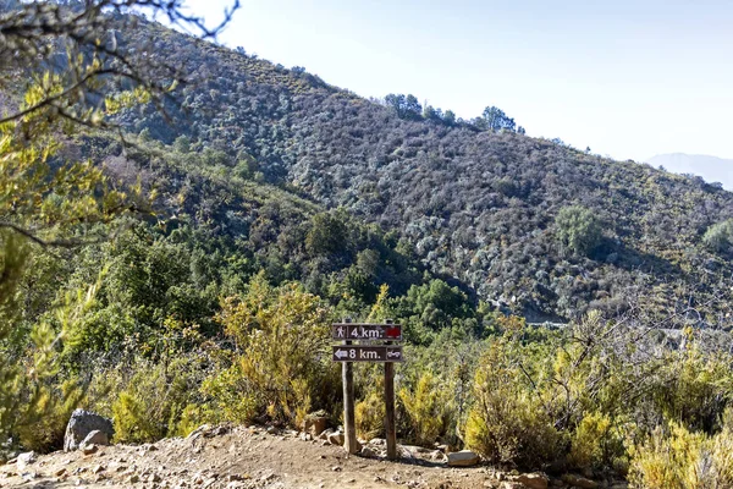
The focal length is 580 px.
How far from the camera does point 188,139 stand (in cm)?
4516

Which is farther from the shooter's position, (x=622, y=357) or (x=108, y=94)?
(x=622, y=357)

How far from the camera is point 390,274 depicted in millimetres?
30969

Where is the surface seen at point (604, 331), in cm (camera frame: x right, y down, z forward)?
(242, 89, 588)

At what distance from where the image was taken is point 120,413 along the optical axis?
6.25m

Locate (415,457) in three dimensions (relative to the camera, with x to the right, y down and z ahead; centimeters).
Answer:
(47, 203, 548)

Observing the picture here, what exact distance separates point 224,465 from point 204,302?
924cm

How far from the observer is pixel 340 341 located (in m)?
5.86

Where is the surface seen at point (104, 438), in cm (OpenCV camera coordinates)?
(-273, 201, 600)

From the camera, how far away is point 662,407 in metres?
5.67

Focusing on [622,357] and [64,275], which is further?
[64,275]

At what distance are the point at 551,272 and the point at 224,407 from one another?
2934 cm

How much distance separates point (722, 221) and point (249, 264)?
104ft

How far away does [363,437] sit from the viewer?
19.6ft

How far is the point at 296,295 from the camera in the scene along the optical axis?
675cm

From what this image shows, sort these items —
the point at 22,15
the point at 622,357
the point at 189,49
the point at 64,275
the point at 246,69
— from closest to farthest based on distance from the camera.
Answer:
the point at 22,15, the point at 622,357, the point at 64,275, the point at 189,49, the point at 246,69

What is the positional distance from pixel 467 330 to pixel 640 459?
19741mm

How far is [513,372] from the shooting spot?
223 inches

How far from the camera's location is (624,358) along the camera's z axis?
5.91 metres

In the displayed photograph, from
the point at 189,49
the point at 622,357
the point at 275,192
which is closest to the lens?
the point at 622,357

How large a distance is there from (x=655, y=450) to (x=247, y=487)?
3.30 meters

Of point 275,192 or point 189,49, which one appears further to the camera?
point 189,49

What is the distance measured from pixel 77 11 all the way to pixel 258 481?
372 centimetres
